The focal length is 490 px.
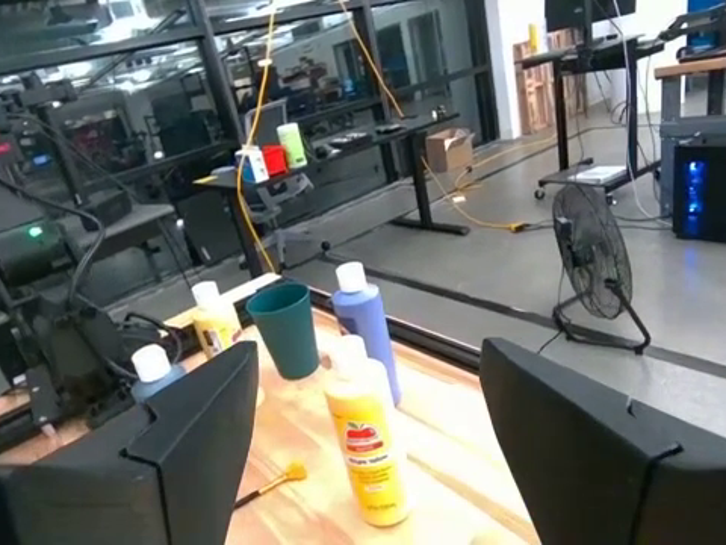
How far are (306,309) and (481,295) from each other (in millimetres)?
2042

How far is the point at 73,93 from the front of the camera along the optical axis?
4.234ft

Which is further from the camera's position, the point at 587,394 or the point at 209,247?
the point at 209,247

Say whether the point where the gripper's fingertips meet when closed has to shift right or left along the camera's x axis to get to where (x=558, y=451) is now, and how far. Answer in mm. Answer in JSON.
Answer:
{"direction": "right", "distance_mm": 27}

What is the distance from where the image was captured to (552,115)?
17.839 ft

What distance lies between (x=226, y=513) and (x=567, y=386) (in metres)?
0.061

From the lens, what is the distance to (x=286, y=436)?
53.2cm

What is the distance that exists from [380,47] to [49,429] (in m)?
4.804

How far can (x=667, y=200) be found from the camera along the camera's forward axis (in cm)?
287.5

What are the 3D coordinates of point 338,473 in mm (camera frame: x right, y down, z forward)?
(-25, 192, 469)

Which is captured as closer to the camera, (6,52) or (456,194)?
(6,52)

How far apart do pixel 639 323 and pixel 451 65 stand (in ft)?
13.554

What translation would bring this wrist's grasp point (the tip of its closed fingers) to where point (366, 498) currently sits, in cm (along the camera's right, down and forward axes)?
(-0.1, 16.3, 28.5)

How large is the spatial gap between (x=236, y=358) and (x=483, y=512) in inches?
14.77

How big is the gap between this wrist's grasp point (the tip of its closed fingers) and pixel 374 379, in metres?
0.260

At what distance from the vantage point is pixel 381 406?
36.4cm

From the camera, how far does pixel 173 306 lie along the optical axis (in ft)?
10.838

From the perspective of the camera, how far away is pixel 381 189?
4980 millimetres

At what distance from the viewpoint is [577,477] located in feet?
0.245

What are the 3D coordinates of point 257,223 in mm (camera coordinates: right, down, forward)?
(-748, -349, 3434)

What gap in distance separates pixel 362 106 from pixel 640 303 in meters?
3.219

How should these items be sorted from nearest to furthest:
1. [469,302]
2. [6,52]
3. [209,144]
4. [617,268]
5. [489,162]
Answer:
[617,268] < [469,302] < [6,52] < [209,144] < [489,162]

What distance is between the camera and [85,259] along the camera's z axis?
0.480m

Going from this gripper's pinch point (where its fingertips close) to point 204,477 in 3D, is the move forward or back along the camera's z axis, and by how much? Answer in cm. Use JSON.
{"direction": "back", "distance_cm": 3.8}

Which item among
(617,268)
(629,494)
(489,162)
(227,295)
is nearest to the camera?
(629,494)

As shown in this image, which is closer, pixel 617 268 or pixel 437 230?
pixel 617 268

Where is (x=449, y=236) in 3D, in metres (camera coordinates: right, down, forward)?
(0.586, -0.243, 3.393)
